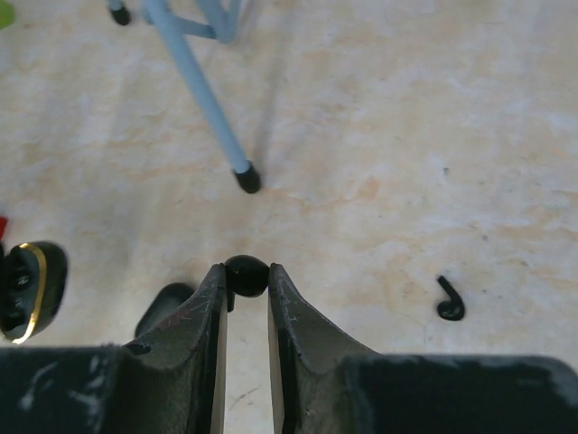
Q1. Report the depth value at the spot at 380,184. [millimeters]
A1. Approx. 311mm.

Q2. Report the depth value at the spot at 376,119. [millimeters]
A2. Approx. 324mm.

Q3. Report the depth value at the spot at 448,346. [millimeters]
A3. Approx. 275mm.

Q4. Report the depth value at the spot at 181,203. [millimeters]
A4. Approx. 345mm.

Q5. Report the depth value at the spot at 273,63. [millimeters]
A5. Approx. 357mm.

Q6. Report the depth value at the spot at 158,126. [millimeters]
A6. Approx. 370mm.

